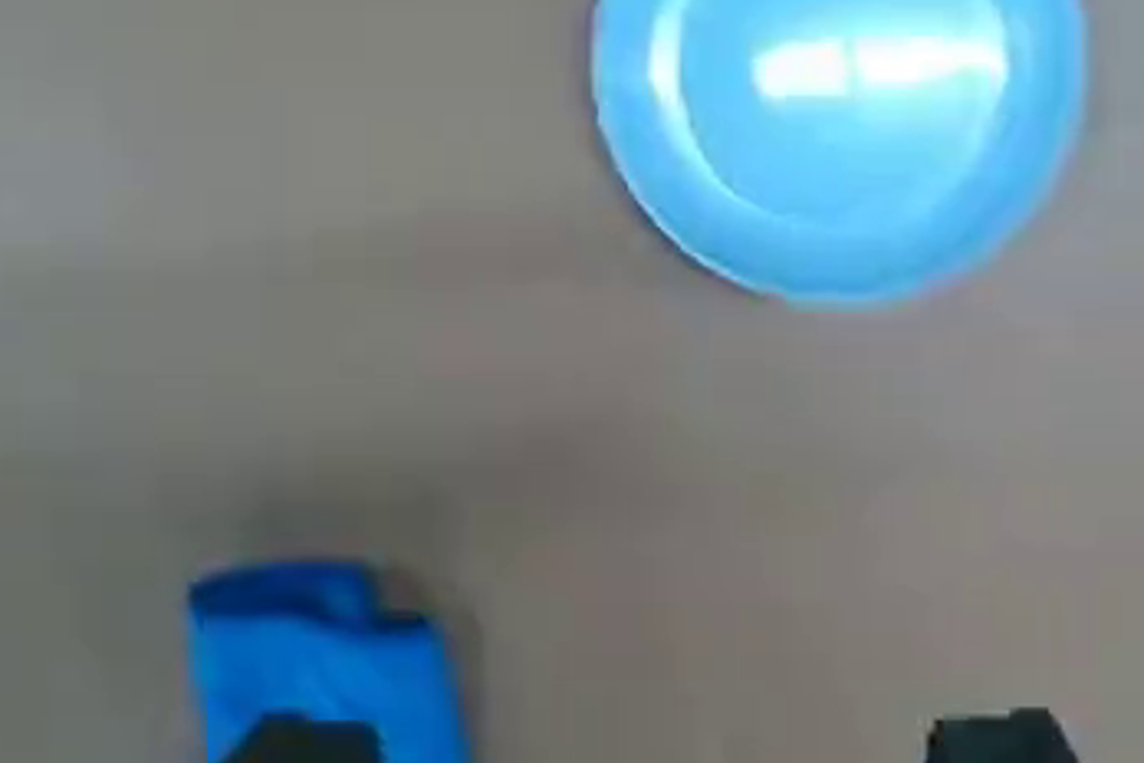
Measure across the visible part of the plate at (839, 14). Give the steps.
Actual size: about 20.0 cm
Edge pixels: (593, 59), (1086, 59)
Size in pixels = 1086 - 593 = 493 px
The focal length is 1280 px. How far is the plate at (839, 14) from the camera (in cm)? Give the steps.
Distance = focal length * actual size / size in pixels = 1280 * 20.0 / 493 = 51.9 cm
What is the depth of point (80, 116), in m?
0.540
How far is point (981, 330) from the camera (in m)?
0.554
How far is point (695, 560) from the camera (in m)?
0.570
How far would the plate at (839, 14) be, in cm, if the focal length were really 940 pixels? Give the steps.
Distance = focal length * actual size / size in pixels = 940 * 20.0 / 493 = 38.1 cm
